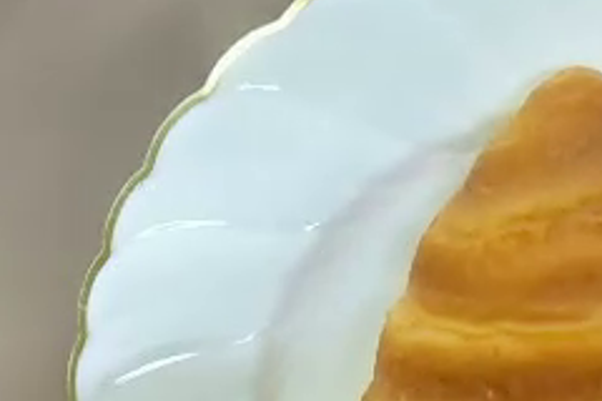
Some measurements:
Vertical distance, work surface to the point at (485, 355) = 1.5 inches
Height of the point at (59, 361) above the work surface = 0.0 inches
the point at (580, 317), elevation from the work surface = 1.4 inches
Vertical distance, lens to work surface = 7.2 inches
